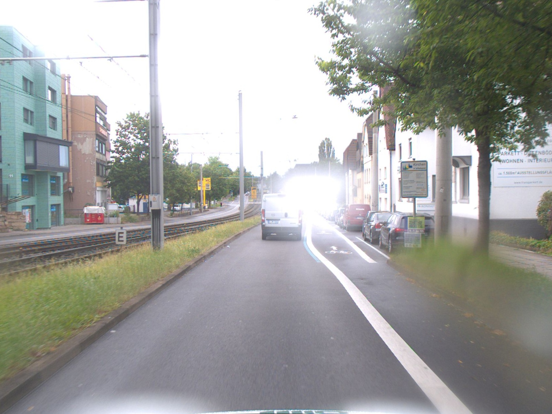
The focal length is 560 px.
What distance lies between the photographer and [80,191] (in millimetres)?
74508

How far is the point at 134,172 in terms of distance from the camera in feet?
257

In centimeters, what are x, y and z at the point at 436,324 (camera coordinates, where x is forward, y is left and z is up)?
(763, -219, -153)

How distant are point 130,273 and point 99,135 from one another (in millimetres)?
69272

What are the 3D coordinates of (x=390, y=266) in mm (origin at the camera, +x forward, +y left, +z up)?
(15531, -3189, -1585)

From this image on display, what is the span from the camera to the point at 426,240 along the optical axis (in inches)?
750

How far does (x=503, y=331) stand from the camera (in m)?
7.12

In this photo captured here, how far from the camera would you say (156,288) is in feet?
32.2

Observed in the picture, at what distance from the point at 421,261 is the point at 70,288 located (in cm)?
900

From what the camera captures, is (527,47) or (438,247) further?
(438,247)

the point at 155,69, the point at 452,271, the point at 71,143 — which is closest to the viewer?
the point at 452,271

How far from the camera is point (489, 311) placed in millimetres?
7902

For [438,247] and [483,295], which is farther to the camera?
[438,247]

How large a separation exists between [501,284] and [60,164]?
5683 cm

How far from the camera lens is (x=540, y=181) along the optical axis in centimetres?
2473

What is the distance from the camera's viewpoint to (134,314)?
308 inches

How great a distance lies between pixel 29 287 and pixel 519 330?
6786mm

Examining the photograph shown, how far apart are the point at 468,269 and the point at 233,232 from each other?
19.9m

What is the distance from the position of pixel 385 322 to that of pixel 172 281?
476 centimetres

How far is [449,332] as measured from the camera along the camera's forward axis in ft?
23.5

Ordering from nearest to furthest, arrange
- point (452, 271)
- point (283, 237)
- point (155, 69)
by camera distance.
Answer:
point (452, 271), point (155, 69), point (283, 237)

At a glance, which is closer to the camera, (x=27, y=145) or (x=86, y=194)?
(x=27, y=145)

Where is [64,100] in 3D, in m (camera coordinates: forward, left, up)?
(73.03, 27.76, 13.36)
